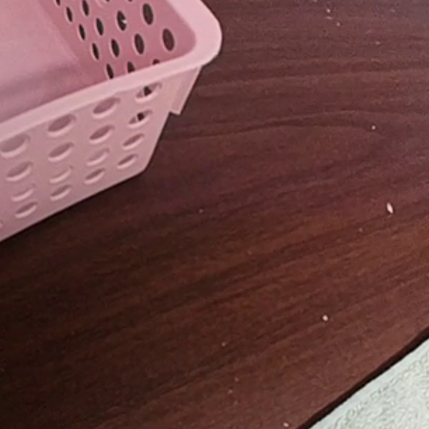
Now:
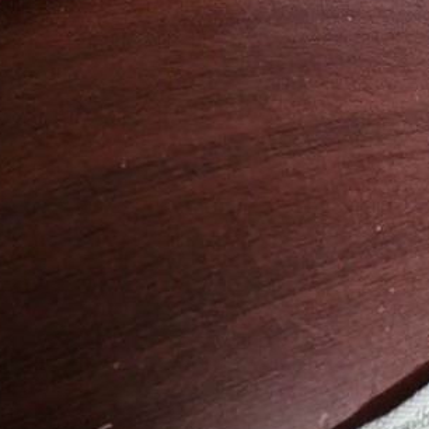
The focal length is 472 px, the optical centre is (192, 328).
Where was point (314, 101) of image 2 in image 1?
[177, 275]
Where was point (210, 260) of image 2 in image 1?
[123, 377]
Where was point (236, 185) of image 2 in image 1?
[133, 335]
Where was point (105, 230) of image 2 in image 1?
[67, 368]
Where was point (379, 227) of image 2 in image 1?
[224, 343]
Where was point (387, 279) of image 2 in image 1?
[232, 373]
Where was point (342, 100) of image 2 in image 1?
[196, 270]
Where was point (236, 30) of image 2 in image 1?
[128, 240]
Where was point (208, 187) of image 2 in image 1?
[118, 339]
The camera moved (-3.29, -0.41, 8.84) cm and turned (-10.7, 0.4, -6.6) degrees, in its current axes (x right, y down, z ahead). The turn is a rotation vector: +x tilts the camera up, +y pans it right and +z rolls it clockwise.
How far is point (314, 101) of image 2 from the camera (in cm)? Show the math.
Same point in image 1: (177, 275)
Lens distortion: too large to triangulate
Depth by eye ≈ 10.4 cm
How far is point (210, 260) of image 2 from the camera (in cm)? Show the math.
Same point in image 1: (123, 377)
Lens distortion: small
Without the rotation = (123, 377) rotated by (10.7, -0.4, 6.6) degrees = (120, 280)
Parallax in x = 120 − 210 = -90 px
Pixels from centre = 120 − 192 = -72 px
Depth = (focal length × move right − pixels from centre × move ahead) / parallax = (472 × (-3.29) − (-72) × 8.84) / (-90) = (-1552.88 − (-636.48)) / (-90) = -916.4 / (-90) = 10.2 cm
